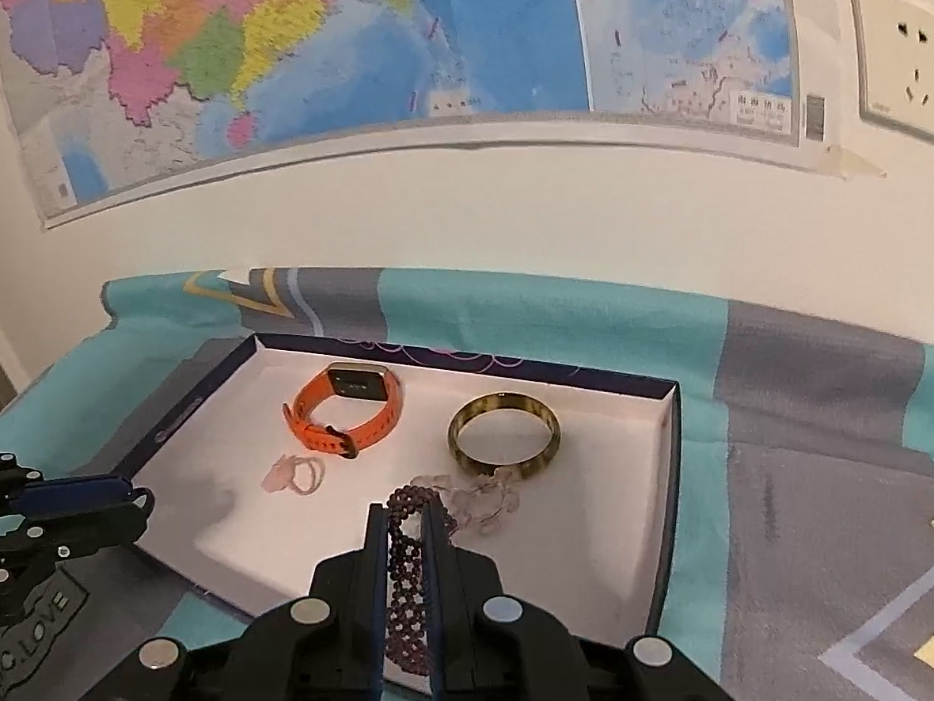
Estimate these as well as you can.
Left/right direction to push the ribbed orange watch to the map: left.
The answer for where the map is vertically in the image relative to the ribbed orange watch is up.
